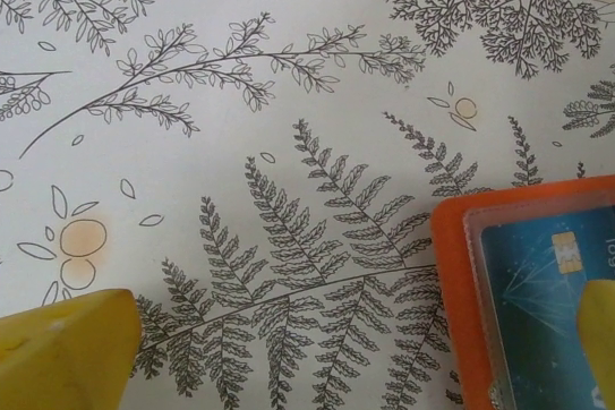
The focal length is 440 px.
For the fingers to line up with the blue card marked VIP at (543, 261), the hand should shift 51 mm to the right.
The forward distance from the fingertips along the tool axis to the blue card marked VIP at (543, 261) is 25 mm.
